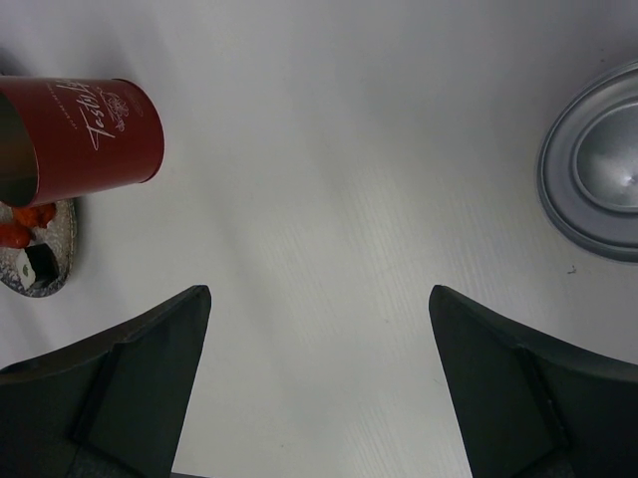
what depth is pixel (395, 432) at
Answer in inches. Round it. Leave out the unit. -> 12
Measure the straight-line distance from pixel (408, 406) to pixel (89, 430). Answer in inches. Round it. Leave out the unit. -> 10
distance camera pixel (89, 430)
Answer in inches. Round it. Leave out the unit. -> 3
At what distance from the camera does pixel (464, 215) appear? Answer in inches. Round it. Leave out the unit. -> 9
If I'm looking through this camera, how far away is pixel (525, 220)? Answer in inches. Round it. Leave out the unit. -> 8
